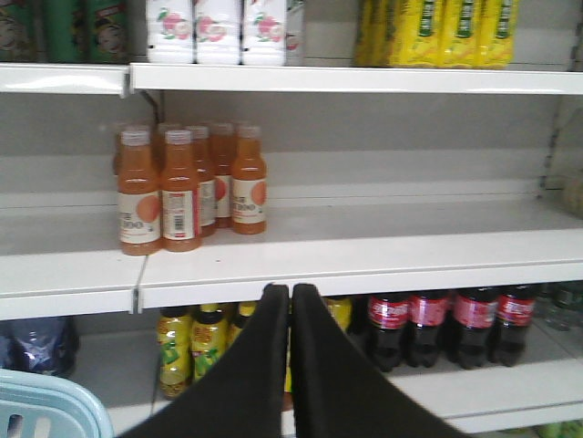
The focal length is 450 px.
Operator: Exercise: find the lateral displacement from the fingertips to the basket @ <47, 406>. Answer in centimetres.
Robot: In the left-right direction, the basket @ <47, 406> is displaced from the claw by 15.7 centimetres left.
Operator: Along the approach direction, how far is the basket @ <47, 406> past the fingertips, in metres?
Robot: The forward offset of the basket @ <47, 406> from the gripper's fingertips along the gripper's pointing direction is 0.132 metres.
